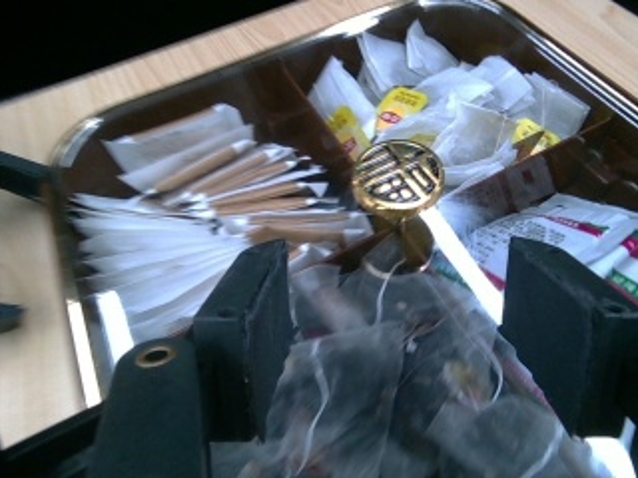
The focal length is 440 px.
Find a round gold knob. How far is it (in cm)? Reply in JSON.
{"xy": [397, 178], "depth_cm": 15.6}
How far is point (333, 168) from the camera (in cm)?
21.3
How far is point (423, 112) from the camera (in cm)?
21.0
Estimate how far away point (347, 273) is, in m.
0.171
